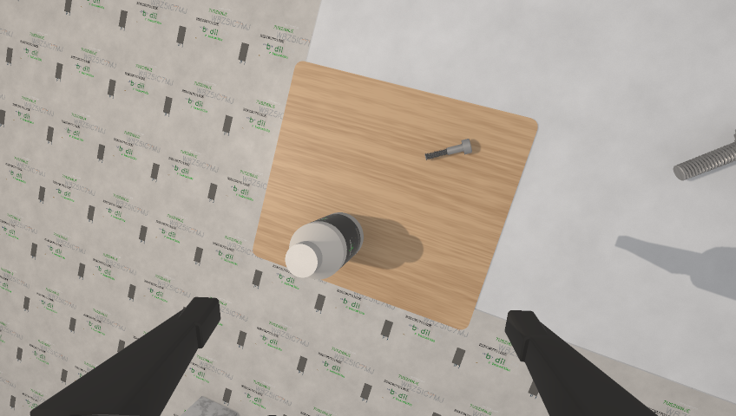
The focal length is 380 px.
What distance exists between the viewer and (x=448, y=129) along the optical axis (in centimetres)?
40.1

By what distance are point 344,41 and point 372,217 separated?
0.648ft

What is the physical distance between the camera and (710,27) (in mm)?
342

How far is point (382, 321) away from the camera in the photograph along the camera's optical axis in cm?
108.3

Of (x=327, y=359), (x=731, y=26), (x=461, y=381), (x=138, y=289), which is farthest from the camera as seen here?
(x=138, y=289)

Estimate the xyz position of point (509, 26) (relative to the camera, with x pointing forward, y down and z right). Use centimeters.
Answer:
(37.8, -18.2, 14.1)

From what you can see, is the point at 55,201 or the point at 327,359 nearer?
the point at 327,359

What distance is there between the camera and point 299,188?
44.6cm

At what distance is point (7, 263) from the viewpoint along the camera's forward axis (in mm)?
1374

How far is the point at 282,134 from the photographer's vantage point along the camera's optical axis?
0.443m

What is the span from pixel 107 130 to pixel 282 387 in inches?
39.14

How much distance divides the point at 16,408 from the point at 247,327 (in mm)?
1083

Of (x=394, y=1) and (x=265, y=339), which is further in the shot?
(x=265, y=339)

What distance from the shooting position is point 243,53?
108.2cm

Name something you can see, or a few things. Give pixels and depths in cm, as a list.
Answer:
- bottle (324, 246): 34.2 cm
- bolt (451, 150): 39.1 cm

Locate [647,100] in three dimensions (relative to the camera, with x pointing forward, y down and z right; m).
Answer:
(0.359, -0.103, 0.266)

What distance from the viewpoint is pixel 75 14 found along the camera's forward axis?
3.908 ft

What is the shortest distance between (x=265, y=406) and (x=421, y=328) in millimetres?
580
